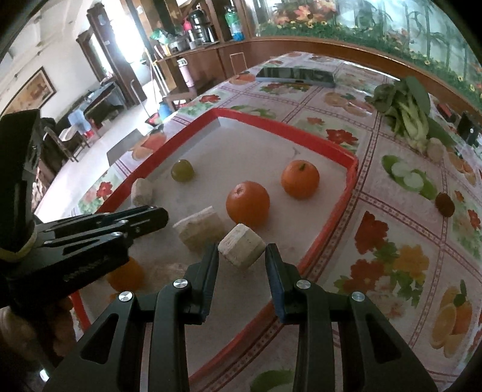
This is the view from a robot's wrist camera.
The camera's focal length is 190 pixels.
Prompt: If the white chunk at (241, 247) were put where the green fruit at (181, 172) is and the green fruit at (181, 172) where the white chunk is, would the green fruit at (181, 172) be moving away from the camera?
Response: no

Prompt: A rope from the camera is just long enough to reach the white chunk. Would it reach the green fruit at (181, 172) too?
Response: no

